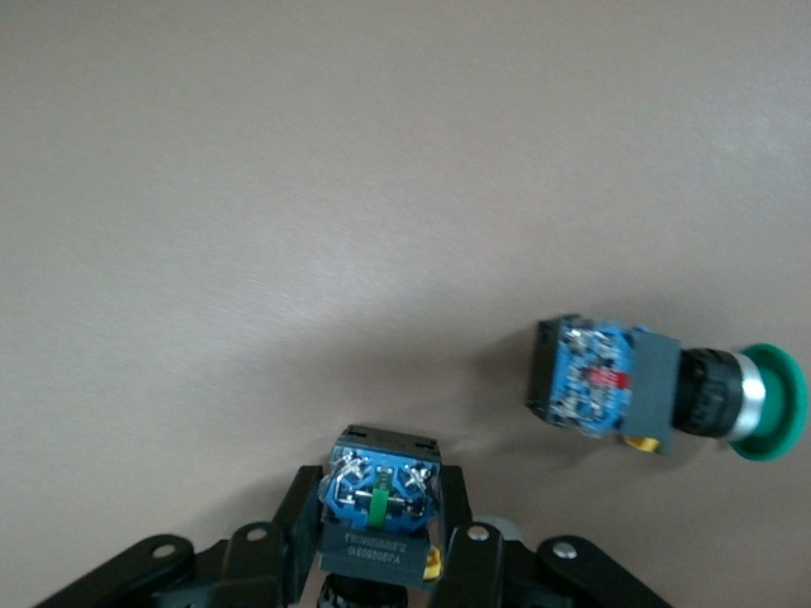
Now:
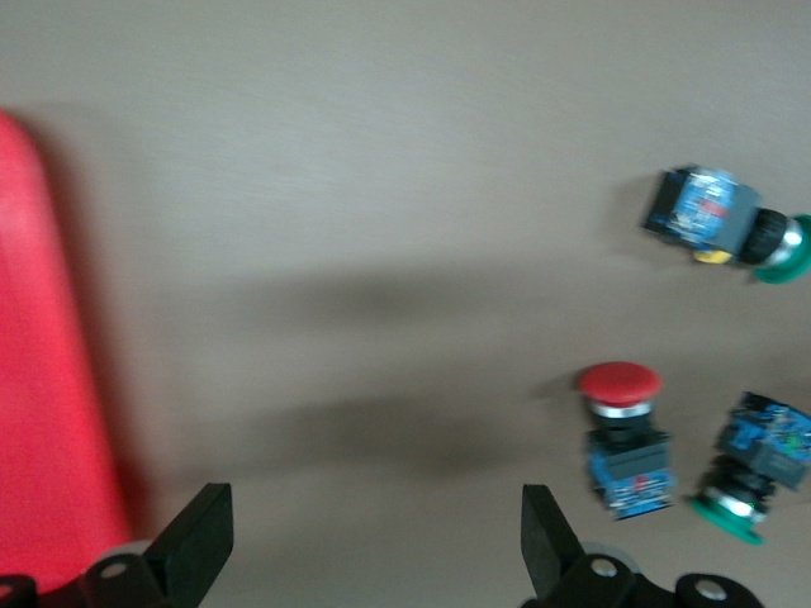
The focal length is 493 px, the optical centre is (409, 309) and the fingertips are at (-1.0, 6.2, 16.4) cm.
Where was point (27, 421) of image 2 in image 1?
out of view
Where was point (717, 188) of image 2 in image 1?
[602, 346]
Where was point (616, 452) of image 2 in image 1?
out of view
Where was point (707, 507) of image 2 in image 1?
out of view
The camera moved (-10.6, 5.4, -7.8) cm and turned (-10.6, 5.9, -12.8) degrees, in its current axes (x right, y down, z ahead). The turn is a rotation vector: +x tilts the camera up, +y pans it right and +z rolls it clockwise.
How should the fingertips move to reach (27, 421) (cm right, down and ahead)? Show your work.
In image 1: out of view, so can't triangulate
Depth by eye ~ 24.2 cm
Right of the camera ~ -19.0 cm
Down from the camera ~ 5.6 cm
From the fingertips = (right, down, depth) - fingertips = (-19.0, 5.6, 24.2) - (-1.0, 6.2, 16.4) = (-18.0, -0.6, 7.8) cm
Is that point where the fingertips would close? no
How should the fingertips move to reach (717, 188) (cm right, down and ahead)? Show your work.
In image 1: (602, 346)
Lens distortion: small
With the camera's turn undone = (602, 346) rotated by (10.6, -5.9, 12.8) degrees = (543, 290)
Parallax in x = 543 - 717 = -174 px
Pixels from centre = 543 - 409 = 134 px
Depth = (focal length * move right - pixels from centre * move ahead) / parallax = (493 * (-10.6) - 134 * (-7.8)) / (-174) = (-5225.8 - (-1045.2)) / (-174) = -4180.6 / (-174) = 24.0 cm
Right of the camera ~ 15.2 cm
Down from the camera ~ -6.0 cm
From the fingertips = (right, down, depth) - fingertips = (15.2, -6.0, 24.0) - (-1.0, 6.2, 16.4) = (16.2, -12.2, 7.6) cm
Is that point where the fingertips would close? no
